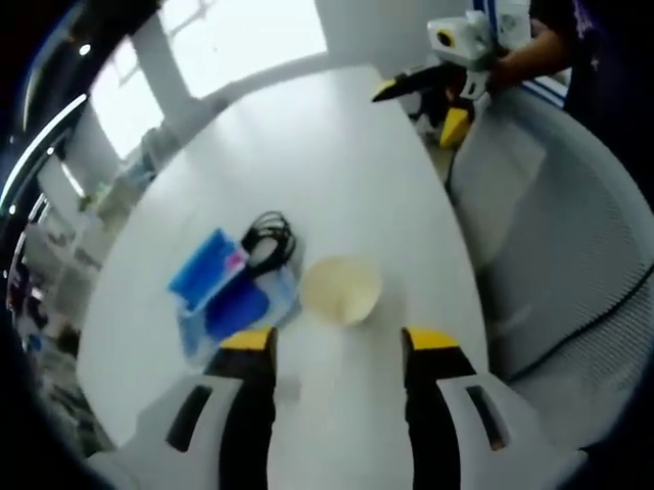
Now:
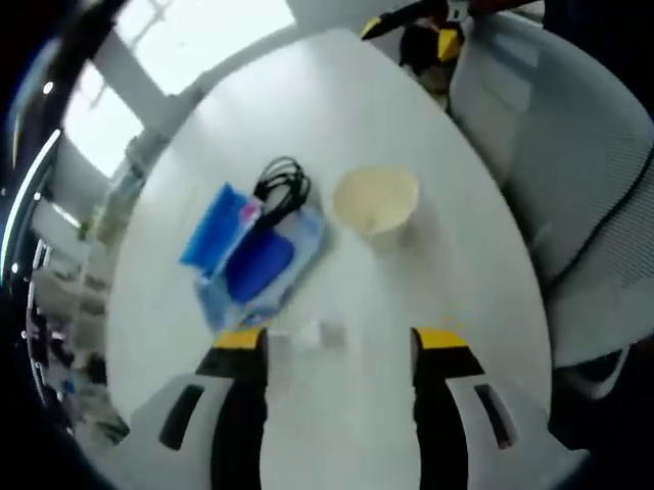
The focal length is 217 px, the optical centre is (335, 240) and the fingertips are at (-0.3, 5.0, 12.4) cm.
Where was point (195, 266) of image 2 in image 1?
[181, 296]
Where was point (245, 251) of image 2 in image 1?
[227, 294]
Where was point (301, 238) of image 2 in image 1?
[276, 298]
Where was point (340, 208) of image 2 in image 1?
[308, 292]
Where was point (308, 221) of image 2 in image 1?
[284, 284]
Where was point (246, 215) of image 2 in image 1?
[232, 264]
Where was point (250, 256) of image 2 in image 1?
[231, 300]
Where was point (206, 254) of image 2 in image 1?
[193, 288]
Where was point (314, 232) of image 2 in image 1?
[287, 296]
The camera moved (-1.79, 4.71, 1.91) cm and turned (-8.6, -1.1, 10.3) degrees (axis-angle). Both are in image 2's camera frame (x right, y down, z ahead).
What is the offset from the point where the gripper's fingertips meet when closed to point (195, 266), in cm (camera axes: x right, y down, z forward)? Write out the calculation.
In image 1: (181, 296)
Lens distortion: too large to triangulate
Estimated depth ≈ 24.7 cm
Right of the camera ≈ -18.9 cm
Down from the camera ≈ 3.6 cm
Offset = (right, down, depth) − fingertips = (-18.9, 3.6, 24.7) − (-0.3, 5.0, 12.4) = (-18.6, -1.4, 12.3) cm
Is that point where the fingertips would close? no
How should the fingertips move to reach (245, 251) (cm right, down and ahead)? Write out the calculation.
In image 1: (227, 294)
Lens distortion: too large to triangulate
Estimated depth ≈ 27.3 cm
Right of the camera ≈ -12.0 cm
Down from the camera ≈ 1.5 cm
Offset = (right, down, depth) − fingertips = (-12.0, 1.5, 27.3) − (-0.3, 5.0, 12.4) = (-11.7, -3.5, 14.9) cm
Is that point where the fingertips would close? no
